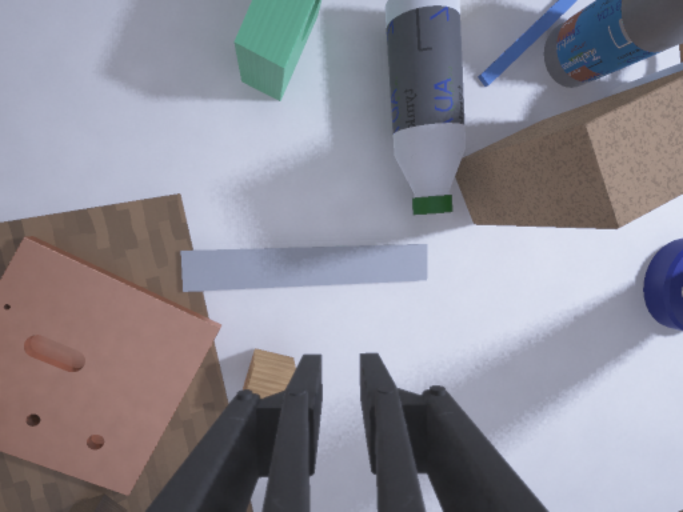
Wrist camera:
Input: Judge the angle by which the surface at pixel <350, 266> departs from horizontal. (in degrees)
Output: Around 0 degrees.
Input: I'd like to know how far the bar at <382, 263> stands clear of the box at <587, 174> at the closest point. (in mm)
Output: Around 47 millimeters.
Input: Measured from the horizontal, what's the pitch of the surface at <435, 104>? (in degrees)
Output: Around 11 degrees.
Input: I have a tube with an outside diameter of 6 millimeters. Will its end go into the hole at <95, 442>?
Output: Yes.
